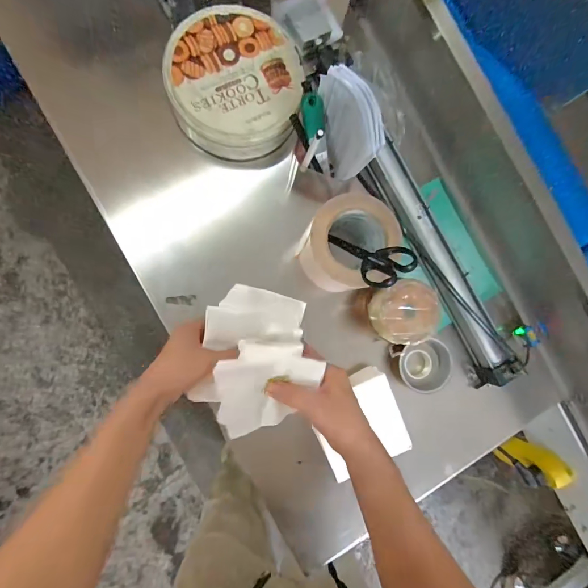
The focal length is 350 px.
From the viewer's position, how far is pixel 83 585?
0.296 meters

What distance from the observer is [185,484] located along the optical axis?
122.7 cm

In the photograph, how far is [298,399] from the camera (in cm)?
40.5

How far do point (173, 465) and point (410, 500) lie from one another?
1094mm

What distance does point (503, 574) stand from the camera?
4.596ft

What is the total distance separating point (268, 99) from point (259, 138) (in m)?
0.054

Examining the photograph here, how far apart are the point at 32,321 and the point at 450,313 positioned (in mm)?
1293

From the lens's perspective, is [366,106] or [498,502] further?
[498,502]

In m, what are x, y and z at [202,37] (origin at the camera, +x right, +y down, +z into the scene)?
(-0.122, -0.343, 0.472)

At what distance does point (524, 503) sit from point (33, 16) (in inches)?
72.33

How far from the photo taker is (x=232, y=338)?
0.420 metres

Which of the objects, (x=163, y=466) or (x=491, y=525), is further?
(x=491, y=525)

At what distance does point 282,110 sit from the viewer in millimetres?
481

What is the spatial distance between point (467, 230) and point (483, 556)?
56.93 inches

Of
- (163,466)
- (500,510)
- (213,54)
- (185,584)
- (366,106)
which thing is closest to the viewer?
(366,106)

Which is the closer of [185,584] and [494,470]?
[185,584]

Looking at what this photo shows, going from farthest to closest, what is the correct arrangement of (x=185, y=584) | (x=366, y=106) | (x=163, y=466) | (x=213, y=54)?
1. (x=163, y=466)
2. (x=185, y=584)
3. (x=213, y=54)
4. (x=366, y=106)

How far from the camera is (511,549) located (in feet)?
4.388

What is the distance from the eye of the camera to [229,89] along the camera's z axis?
0.472 meters

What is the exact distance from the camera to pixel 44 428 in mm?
1191

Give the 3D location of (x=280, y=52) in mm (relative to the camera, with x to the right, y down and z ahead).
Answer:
(-19, -331, 484)

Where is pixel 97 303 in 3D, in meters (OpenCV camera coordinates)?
(-0.682, 0.034, 1.226)

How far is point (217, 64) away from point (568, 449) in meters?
0.835
